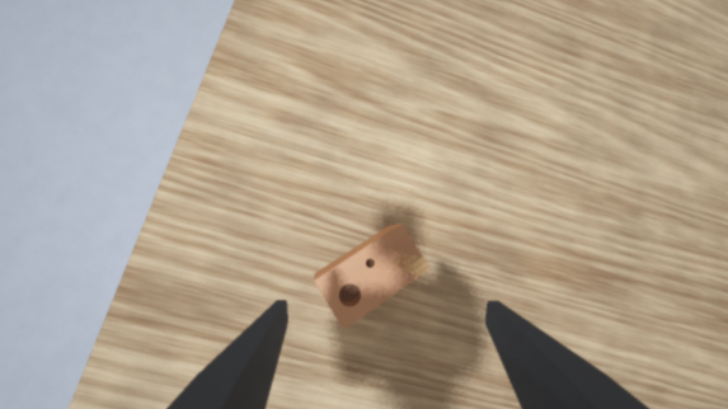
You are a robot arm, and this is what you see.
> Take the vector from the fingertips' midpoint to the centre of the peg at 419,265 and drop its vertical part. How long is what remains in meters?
Roughly 0.038 m.
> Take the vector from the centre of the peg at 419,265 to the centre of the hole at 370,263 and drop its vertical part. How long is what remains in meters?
Roughly 0.026 m.
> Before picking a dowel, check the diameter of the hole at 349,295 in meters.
Roughly 0.016 m.
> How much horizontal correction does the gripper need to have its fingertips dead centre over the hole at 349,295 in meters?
Roughly 0.012 m.
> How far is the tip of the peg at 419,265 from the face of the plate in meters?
Roughly 0.034 m.
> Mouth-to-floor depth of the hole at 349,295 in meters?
Roughly 0.018 m.
